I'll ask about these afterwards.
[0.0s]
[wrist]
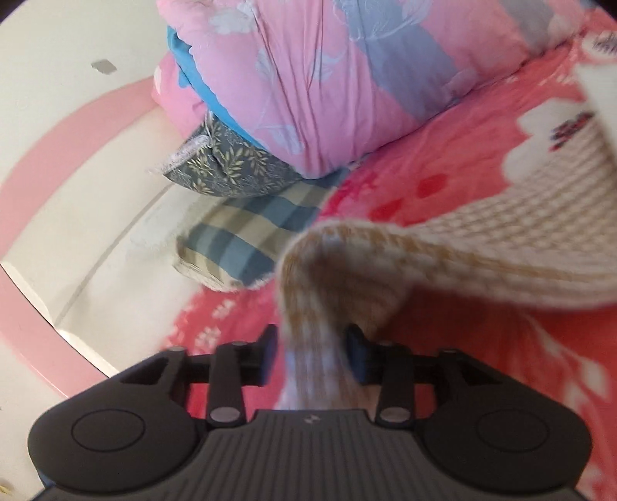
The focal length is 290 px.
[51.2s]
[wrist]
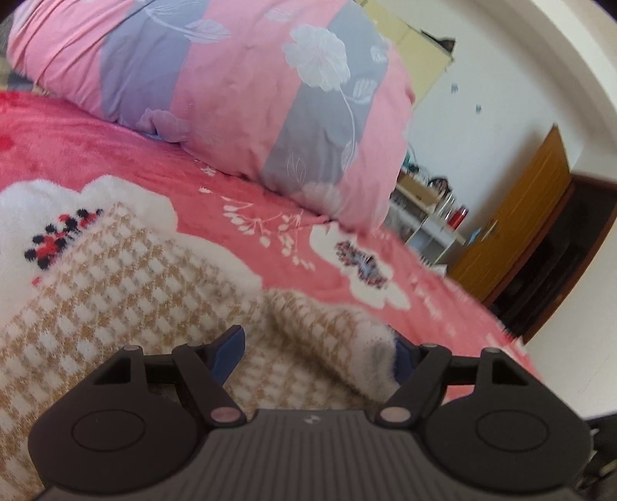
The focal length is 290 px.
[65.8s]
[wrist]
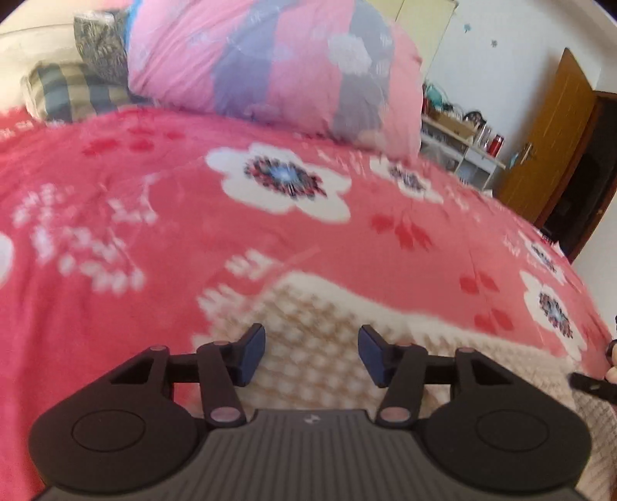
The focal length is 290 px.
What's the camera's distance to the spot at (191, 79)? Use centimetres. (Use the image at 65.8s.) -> I'd say 48.4 cm.
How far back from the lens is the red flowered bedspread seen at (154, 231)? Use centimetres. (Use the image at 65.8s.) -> About 24.0 cm.
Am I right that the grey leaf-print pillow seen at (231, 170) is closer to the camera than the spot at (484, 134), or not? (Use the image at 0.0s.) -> no
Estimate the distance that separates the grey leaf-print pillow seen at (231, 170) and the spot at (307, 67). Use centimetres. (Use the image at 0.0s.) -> roughly 19.9 cm
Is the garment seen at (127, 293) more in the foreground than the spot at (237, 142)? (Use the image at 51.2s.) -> yes
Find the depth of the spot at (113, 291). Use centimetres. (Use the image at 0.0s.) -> Depth: 45.0 cm.
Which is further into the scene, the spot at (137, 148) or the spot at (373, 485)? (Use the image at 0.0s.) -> the spot at (137, 148)
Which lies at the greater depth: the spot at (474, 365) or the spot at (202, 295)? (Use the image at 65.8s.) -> Probably the spot at (202, 295).
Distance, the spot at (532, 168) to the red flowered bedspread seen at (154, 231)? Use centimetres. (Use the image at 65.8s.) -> About 259.7 cm, straight-line.
